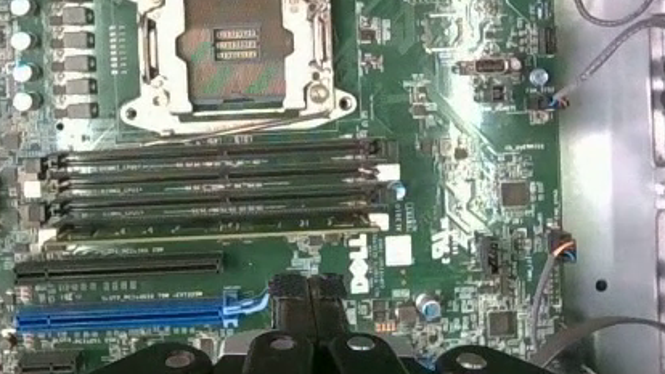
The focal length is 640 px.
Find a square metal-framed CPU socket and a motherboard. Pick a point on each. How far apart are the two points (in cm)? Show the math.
Square metal-framed CPU socket: pixel (238, 28), depth: about 27.7 cm
Motherboard: pixel (201, 81), depth: about 27.7 cm
Offset in the image plane: about 2.8 cm
Depth offset = 27.7 - 27.7 = 0.0 cm
Total distance = sqrt(offset in the image plane^2 + depth offset^2) = sqrt(2.8^2 + 0.0^2) = 2.8 cm
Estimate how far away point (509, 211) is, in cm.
28.2
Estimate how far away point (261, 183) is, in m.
0.28
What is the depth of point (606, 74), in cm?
29.8
